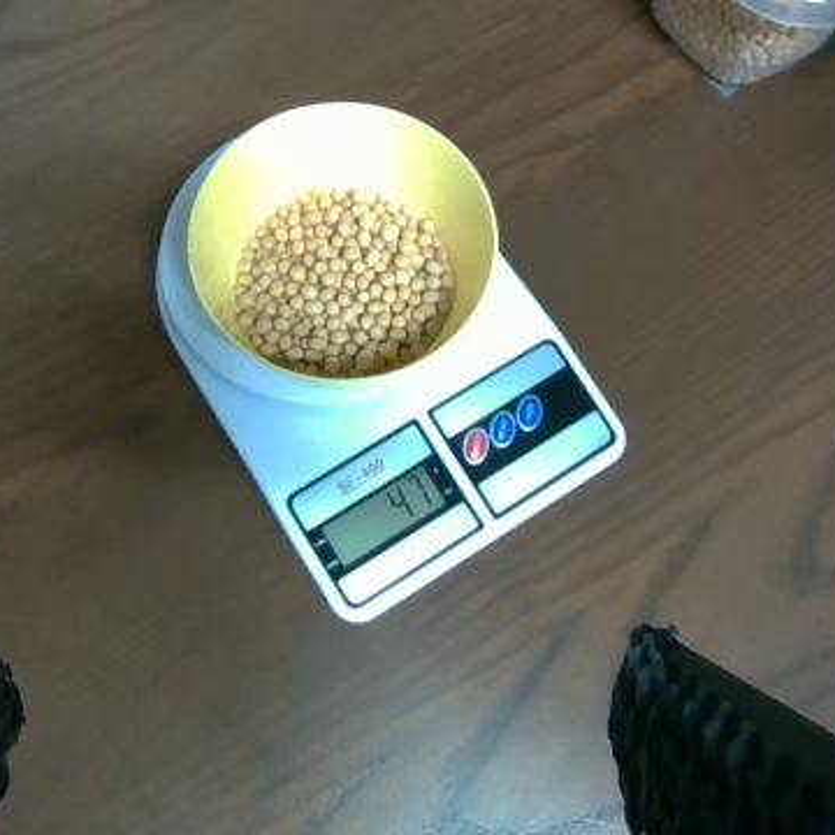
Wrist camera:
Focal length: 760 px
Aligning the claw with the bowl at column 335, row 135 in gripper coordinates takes 1 centimeter right and 4 centimeters up.
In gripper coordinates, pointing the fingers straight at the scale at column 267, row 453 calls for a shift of 2 centimeters left and 8 centimeters down.
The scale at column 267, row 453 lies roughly 23 centimeters from the fingertips.
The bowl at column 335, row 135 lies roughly 27 centimeters from the fingertips.
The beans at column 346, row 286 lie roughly 24 centimeters from the fingertips.
